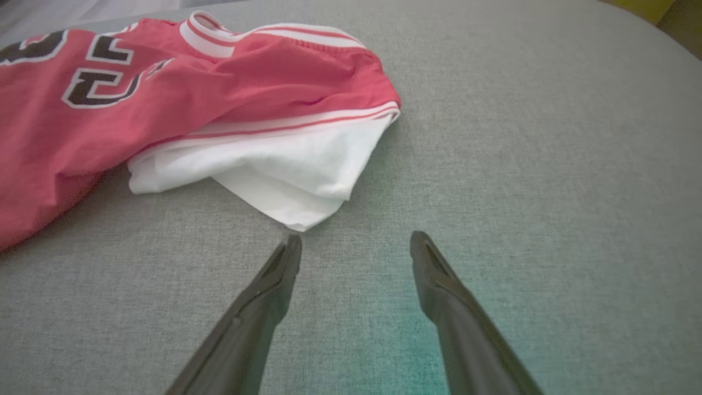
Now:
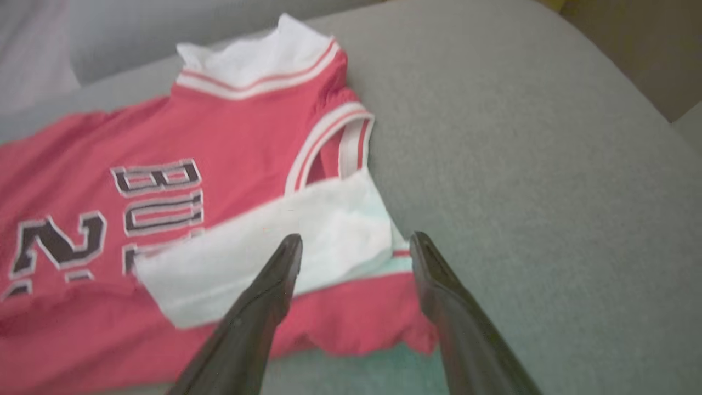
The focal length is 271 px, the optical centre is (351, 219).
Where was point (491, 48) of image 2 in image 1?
[605, 29]
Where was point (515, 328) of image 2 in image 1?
[652, 235]
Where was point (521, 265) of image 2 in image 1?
[655, 185]
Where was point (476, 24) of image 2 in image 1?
[588, 12]
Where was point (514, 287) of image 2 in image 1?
[649, 201]
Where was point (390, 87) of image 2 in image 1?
[514, 34]
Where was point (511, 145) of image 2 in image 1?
[634, 95]
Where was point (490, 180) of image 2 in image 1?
[618, 115]
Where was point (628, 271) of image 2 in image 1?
out of view
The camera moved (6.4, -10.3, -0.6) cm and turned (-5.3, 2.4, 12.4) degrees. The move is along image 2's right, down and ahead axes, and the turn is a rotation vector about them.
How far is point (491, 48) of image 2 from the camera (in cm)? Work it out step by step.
Same point in image 1: (605, 29)
Lens distortion: too large to triangulate
Depth ≈ 25.1 cm
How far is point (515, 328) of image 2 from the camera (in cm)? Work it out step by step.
Same point in image 1: (652, 235)
Lens distortion: too large to triangulate
Depth ≈ 15.4 cm
